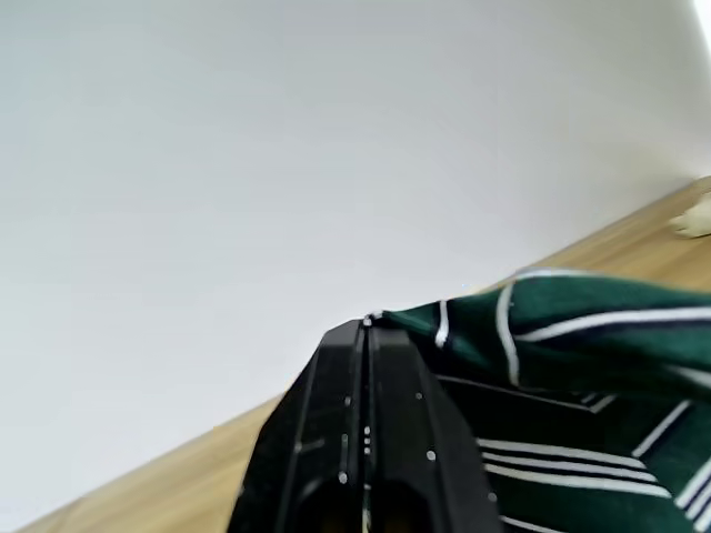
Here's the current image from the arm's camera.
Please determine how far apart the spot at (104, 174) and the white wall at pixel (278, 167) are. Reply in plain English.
roughly 0.219 metres
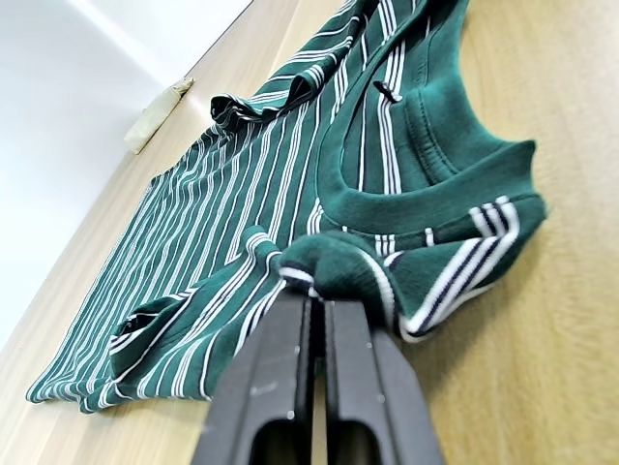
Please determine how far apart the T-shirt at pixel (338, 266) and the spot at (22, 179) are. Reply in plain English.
roughly 0.864 metres
